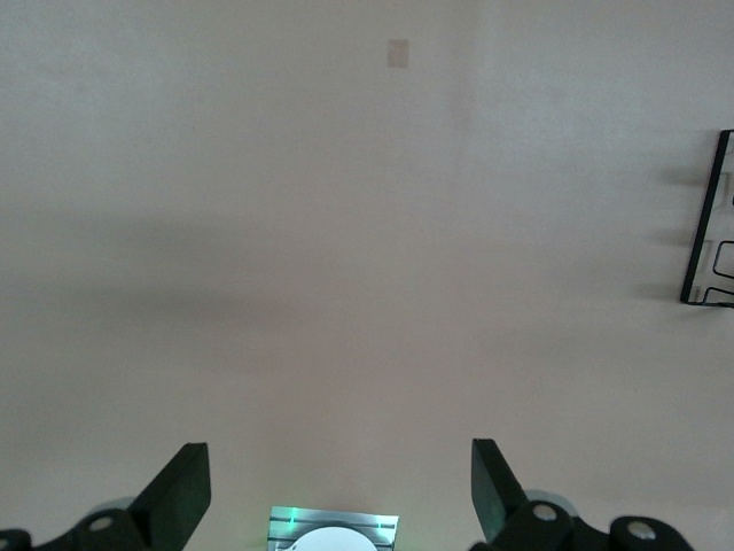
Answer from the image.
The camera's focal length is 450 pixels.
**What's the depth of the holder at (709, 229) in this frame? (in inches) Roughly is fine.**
23 inches

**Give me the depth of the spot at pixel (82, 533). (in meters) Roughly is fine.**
0.10 meters

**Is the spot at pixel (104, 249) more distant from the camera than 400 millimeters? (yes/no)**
Yes

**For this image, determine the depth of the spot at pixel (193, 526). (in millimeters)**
134 millimeters

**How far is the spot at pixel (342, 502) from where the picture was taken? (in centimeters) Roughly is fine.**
67 centimeters

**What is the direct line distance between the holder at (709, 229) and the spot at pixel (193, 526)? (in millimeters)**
683 millimeters

